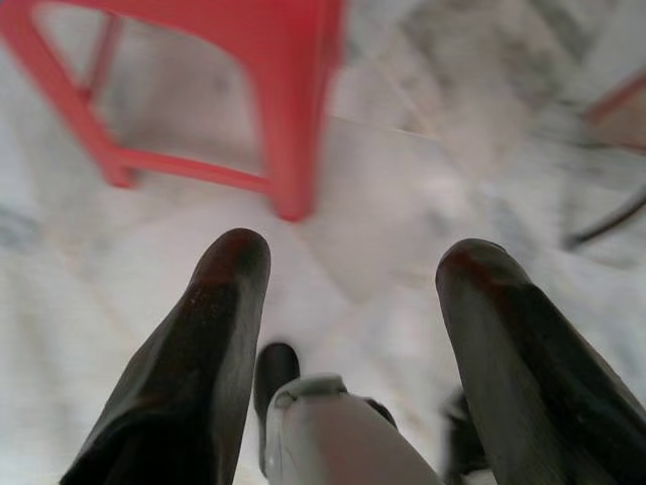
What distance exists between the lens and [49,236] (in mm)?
618

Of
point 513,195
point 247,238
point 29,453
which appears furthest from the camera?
point 513,195

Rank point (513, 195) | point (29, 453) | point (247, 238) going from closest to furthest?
point (247, 238) < point (29, 453) < point (513, 195)

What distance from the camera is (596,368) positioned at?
0.06 metres

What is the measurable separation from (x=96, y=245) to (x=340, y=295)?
0.38m

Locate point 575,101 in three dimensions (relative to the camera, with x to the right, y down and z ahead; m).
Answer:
(0.508, -0.284, 0.820)

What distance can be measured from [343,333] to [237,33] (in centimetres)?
47.7

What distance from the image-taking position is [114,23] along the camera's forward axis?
23.23 inches

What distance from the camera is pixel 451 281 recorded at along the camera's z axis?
97 millimetres

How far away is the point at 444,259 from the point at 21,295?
2.260 feet

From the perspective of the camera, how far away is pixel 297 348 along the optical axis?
0.63m

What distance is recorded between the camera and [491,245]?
10.0 cm

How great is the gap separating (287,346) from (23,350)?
0.37 meters

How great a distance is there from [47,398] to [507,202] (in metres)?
0.80

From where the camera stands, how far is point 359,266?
2.168 feet

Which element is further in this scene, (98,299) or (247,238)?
(98,299)

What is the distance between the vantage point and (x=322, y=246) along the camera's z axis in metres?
0.66

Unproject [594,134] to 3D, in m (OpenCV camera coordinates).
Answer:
(0.543, -0.216, 0.817)

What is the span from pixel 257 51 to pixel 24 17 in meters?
0.17

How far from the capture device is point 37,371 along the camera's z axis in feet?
1.90

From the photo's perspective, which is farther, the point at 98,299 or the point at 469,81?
the point at 469,81

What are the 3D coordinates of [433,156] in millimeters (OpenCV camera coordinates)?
(198, -156, 740)

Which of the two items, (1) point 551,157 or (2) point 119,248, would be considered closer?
(2) point 119,248
